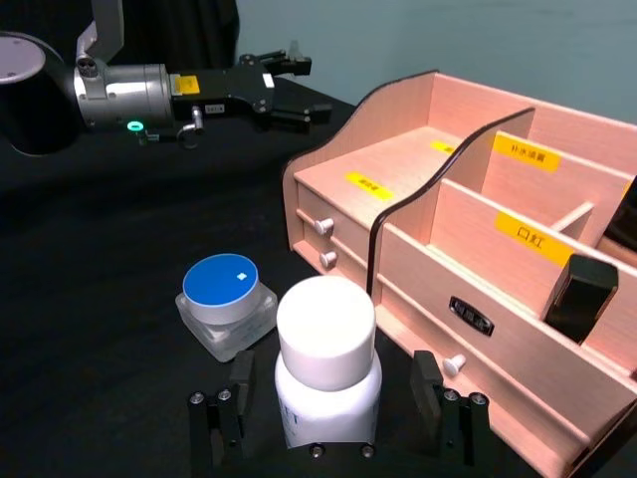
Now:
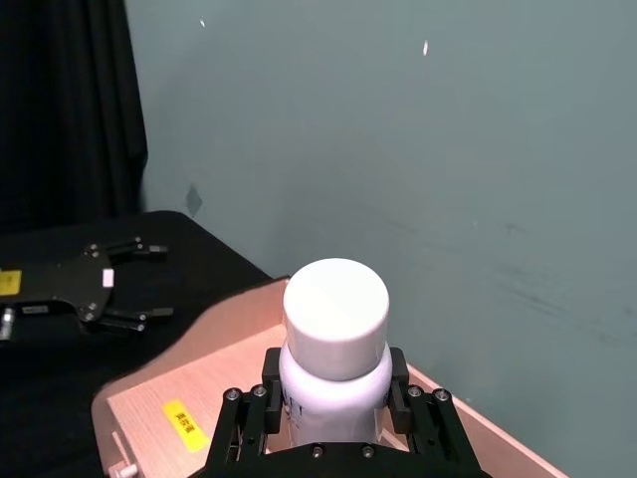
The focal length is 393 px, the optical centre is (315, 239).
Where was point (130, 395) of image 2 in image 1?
[312, 171]
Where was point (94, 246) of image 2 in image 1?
[247, 57]
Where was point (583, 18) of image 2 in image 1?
out of view
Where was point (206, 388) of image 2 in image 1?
[378, 166]
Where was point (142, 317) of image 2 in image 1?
[306, 111]
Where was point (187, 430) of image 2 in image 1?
[373, 189]
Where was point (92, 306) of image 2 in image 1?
[262, 101]
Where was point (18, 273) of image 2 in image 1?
[194, 77]
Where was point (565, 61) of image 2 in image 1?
out of view
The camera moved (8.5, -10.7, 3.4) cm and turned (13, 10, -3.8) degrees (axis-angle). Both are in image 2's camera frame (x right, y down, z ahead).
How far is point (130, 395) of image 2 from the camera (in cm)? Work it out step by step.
Match in image 1: (312, 171)
Lens distortion: small
Without the rotation = (312, 171) rotated by (-13, -10, 3.8) degrees = (244, 258)
Disparity in y = 258 - 395 = -137 px
Pixels from centre = 258 - 239 = 19 px
Depth = (focal length × move down - pixels from centre × move ahead) / disparity = (393 × (-10.7) - 19 × 3.4) / (-137) = (-4205.1 - 64.6) / (-137) = -4269.7 / (-137) = 31.2 cm
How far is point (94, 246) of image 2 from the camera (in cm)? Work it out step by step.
Match in image 1: (247, 57)
Lens distortion: small
Without the rotation = (247, 57) rotated by (-13, -10, 3.8) degrees = (191, 145)
Disparity in y = 145 - 246 = -101 px
Pixels from centre = 145 - 239 = -94 px
Depth = (focal length × move down - pixels from centre × move ahead) / disparity = (393 × (-10.7) - (-94) × 3.4) / (-101) = (-4205.1 - (-319.6)) / (-101) = -3885.5 / (-101) = 38.5 cm
